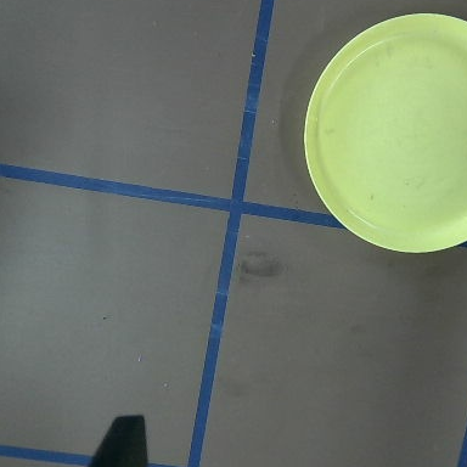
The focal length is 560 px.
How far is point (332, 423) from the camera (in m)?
0.490
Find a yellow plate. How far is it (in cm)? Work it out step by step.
Location: (421, 127)
Endpoints: (420, 13), (420, 251)
Apparent size = 251 - 13 = 238 px
Real size ≈ 18.4 cm
Distance from the camera = focal length * real size / apparent size = 560 * 18.4 / 238 = 43.3 cm
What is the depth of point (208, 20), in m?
0.433
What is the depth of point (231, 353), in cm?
47.6
